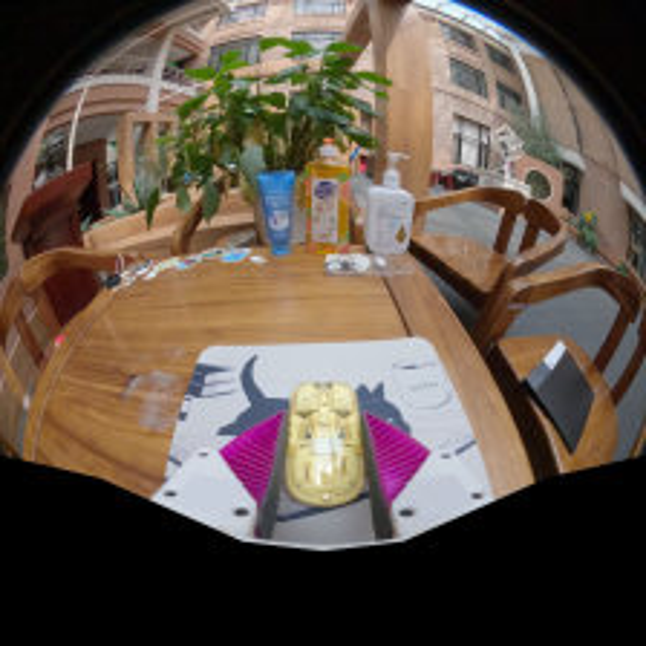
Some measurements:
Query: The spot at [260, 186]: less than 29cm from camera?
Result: no
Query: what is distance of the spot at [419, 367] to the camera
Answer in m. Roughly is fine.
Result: Looks like 0.24m.
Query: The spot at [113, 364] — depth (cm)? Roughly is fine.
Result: Maybe 24cm.
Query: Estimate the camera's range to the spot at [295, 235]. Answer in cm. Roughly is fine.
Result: The depth is 90cm.
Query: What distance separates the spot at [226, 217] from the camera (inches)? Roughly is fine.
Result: Roughly 57in.
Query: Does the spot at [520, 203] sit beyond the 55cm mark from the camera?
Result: yes
